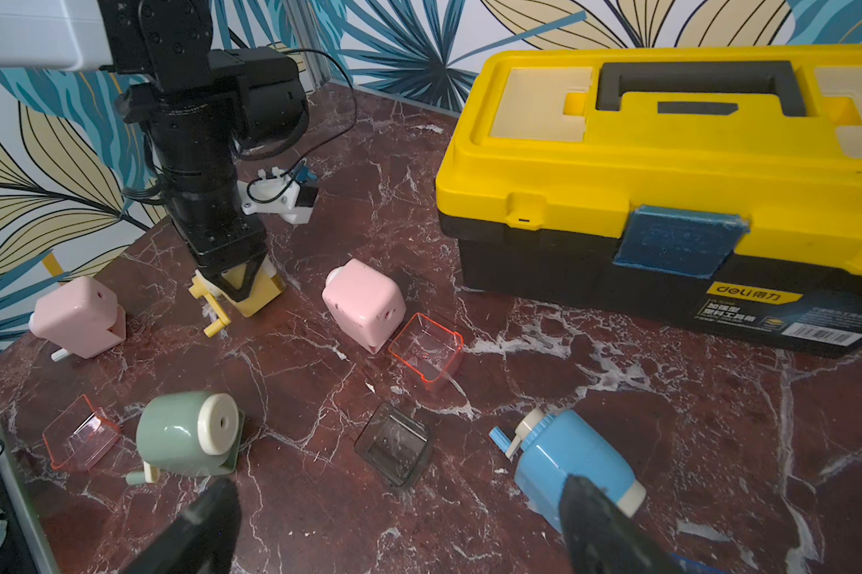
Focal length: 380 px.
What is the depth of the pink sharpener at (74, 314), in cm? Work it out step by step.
Actual size ~ 8.7 cm
Edge pixels: (60, 287), (95, 355)
Apparent size = sqrt((95 - 60)**2 + (355 - 287)**2) = 76 px
Depth = focal length * actual size / apparent size = 380 * 8.7 / 76 = 43.5 cm
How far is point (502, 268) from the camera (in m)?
0.38
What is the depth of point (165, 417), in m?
0.32
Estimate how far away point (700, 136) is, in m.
0.25
